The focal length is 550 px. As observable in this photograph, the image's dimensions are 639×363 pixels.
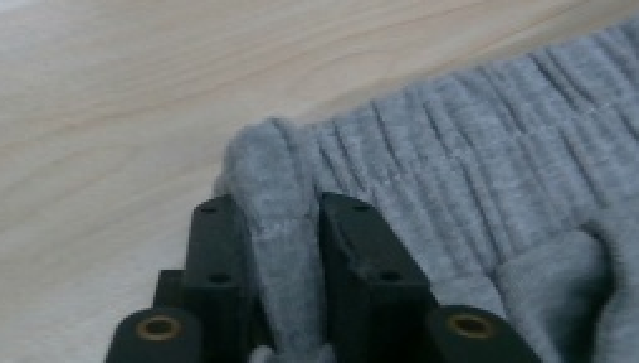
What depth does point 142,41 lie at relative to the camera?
0.440 ft

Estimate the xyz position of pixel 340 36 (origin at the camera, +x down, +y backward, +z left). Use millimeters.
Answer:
(-39, -151, -5)

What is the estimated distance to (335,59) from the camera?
0.483 ft

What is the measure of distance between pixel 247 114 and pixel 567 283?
0.254 feet

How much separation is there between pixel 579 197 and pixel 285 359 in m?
0.08

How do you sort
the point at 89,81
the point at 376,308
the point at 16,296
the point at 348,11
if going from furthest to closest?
the point at 348,11, the point at 89,81, the point at 16,296, the point at 376,308

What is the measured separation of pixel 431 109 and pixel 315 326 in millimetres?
63

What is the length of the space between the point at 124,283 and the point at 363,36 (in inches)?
3.57

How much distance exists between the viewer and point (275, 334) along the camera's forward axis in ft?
0.30

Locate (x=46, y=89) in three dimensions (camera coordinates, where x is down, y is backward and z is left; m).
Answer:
(-0.022, -0.122, 0.065)

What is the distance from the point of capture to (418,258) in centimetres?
11.1

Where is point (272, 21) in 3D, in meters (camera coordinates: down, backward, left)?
(-0.043, -0.147, 0.013)

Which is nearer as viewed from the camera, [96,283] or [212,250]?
[212,250]

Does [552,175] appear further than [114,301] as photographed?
Yes

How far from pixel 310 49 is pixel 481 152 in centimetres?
5.1

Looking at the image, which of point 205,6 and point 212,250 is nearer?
point 212,250

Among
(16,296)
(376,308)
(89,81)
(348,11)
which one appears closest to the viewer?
(376,308)

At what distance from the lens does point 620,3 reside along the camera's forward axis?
0.18m

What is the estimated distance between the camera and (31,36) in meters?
0.13

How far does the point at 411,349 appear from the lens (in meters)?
0.08

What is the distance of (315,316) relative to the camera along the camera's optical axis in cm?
9.3

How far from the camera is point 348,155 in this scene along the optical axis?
12.0 centimetres

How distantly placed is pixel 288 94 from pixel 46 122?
2.31 inches
